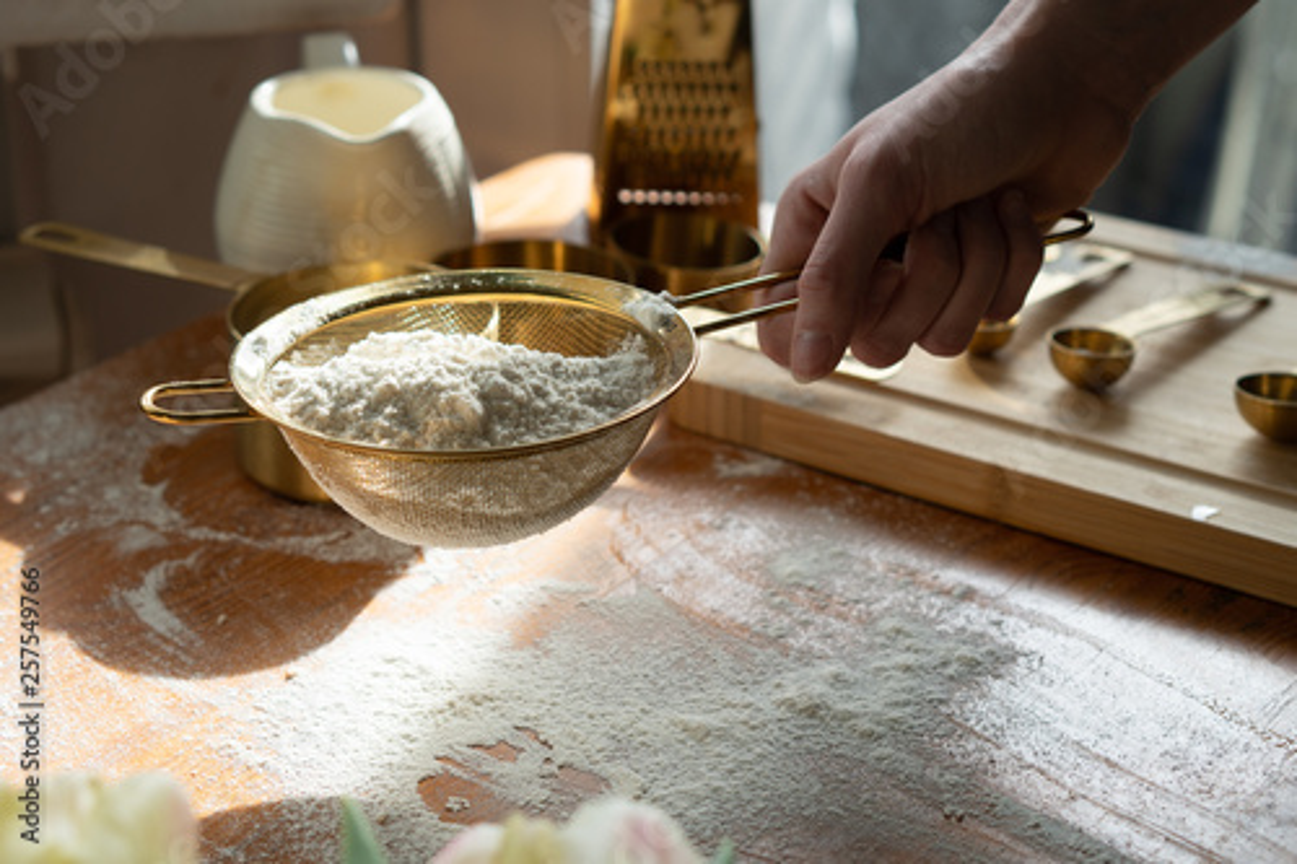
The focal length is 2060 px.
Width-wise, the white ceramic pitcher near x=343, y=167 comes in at 91 mm.
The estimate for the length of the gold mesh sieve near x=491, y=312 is 275 mm.
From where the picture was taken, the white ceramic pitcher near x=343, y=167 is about 742 mm away.
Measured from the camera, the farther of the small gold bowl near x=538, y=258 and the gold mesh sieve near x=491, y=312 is the small gold bowl.
